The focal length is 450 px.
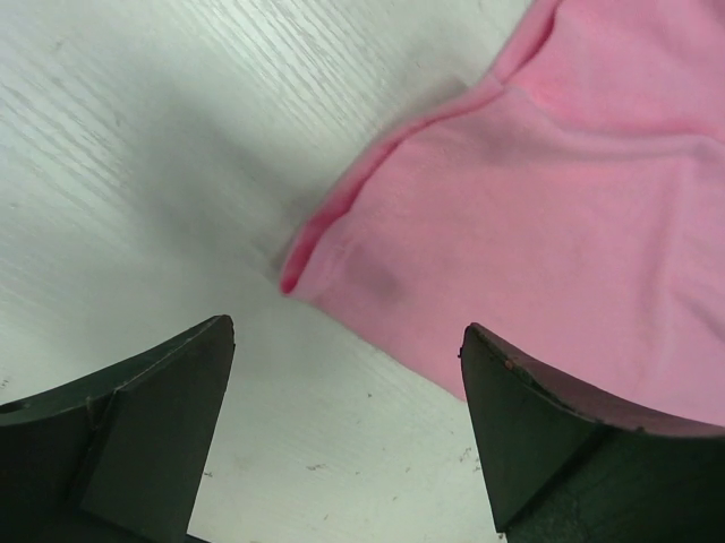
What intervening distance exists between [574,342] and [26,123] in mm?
257

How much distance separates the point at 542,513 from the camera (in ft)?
0.263

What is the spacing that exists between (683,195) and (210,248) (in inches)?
8.89

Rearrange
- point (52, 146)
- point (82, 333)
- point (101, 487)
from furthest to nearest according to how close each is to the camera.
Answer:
point (82, 333) > point (52, 146) > point (101, 487)

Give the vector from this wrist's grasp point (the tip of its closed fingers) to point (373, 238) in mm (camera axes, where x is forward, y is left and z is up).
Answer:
(33, -10, 33)

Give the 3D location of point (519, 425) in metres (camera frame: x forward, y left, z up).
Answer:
(0.092, -0.033, -0.031)

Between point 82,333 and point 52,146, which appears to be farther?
point 82,333

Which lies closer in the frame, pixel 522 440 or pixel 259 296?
pixel 522 440

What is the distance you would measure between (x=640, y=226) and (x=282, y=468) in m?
0.215

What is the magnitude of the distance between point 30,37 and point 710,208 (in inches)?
11.69

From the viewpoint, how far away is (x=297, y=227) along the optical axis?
17.3cm

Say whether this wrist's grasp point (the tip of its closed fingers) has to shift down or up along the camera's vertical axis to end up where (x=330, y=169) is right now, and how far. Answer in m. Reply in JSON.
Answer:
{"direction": "up", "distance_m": 0.057}

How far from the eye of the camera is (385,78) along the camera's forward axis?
159mm

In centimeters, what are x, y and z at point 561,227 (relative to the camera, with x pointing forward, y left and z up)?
(20.6, -9.4, 2.3)

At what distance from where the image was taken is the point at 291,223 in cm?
17.1

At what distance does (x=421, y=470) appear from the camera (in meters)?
0.248

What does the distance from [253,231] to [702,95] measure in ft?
0.684

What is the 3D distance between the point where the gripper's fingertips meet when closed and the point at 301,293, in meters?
0.041

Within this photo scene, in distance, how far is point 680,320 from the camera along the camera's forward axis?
0.840ft

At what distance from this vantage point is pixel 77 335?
0.545 feet

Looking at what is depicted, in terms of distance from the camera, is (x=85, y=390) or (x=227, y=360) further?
(x=227, y=360)

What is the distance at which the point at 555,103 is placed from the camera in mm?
180

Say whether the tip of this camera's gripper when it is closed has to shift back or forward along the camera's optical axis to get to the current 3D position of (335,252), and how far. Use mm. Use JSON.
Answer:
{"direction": "forward", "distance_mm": 31}

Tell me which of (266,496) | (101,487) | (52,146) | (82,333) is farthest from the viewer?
(266,496)

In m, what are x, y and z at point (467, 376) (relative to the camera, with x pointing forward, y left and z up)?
(0.137, -0.033, -0.031)

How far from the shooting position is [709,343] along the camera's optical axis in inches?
10.74

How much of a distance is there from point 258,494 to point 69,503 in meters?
0.172
